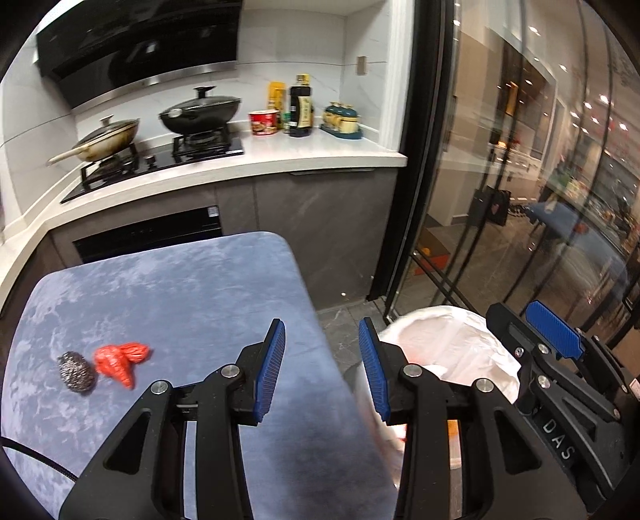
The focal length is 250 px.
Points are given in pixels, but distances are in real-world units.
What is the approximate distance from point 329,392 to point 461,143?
0.74 metres

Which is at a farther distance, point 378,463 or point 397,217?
point 397,217

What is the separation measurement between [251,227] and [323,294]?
50.5cm

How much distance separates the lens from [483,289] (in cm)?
63.6

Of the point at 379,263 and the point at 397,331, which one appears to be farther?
the point at 379,263

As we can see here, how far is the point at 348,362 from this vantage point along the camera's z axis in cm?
105.0

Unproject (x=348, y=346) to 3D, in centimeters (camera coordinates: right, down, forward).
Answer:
(12.9, 40.7, 110.7)

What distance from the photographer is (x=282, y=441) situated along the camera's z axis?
0.671ft

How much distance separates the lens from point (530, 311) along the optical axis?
0.13m

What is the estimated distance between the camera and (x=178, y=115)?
449 mm

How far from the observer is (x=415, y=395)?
66 mm

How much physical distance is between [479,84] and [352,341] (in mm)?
1154

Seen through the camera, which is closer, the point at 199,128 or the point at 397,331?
the point at 397,331

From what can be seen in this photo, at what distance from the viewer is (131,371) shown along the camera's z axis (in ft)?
0.75

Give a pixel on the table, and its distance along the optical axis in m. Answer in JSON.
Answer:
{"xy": [180, 288], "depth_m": 0.358}

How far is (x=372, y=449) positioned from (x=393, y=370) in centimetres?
20.6

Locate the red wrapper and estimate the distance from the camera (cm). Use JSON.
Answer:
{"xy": [120, 362], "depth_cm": 21.5}

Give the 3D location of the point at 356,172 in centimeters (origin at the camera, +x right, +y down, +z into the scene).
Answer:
(11.9, -29.3, 78.4)

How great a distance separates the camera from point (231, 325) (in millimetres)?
317
